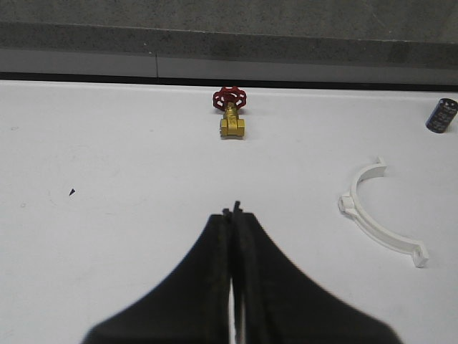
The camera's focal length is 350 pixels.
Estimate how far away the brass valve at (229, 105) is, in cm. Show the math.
Actual size: about 7.4 cm
Opposite edges: (229, 87), (229, 135)
Size in the image = 135 - 87 = 48 px
Depth = focal length * actual size / size in the image = 350 * 7.4 / 48 = 54.0 cm
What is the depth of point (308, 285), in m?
0.077
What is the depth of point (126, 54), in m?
0.552
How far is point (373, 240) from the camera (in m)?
0.400
